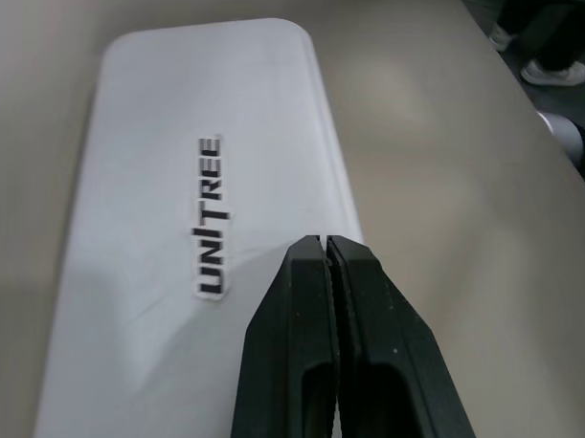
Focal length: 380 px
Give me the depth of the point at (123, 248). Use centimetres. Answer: Approximately 11 cm.
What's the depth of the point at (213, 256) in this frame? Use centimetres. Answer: About 10 cm.
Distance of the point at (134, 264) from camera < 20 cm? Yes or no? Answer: Yes
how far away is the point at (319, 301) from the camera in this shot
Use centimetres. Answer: The point at (319, 301) sits about 7 cm away.
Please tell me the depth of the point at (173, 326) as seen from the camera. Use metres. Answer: 0.10 m from the camera.
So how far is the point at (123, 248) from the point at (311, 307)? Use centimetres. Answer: Just about 6 cm.
